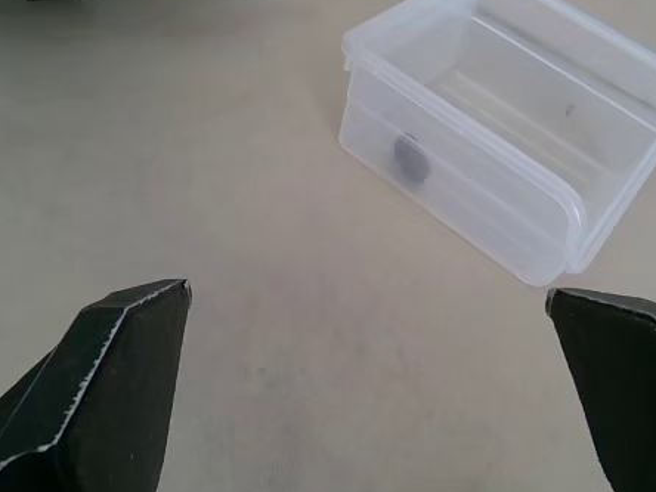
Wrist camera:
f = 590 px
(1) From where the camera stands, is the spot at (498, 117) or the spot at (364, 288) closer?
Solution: the spot at (364, 288)
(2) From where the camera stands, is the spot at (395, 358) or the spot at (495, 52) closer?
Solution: the spot at (395, 358)
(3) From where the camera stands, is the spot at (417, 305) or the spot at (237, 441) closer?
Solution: the spot at (237, 441)
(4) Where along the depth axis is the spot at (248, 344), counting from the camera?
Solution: 0.173 m
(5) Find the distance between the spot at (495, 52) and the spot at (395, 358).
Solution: 0.156 m
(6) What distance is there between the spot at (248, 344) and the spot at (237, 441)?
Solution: 0.029 m
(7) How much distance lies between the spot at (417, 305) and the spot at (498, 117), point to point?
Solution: 0.111 m
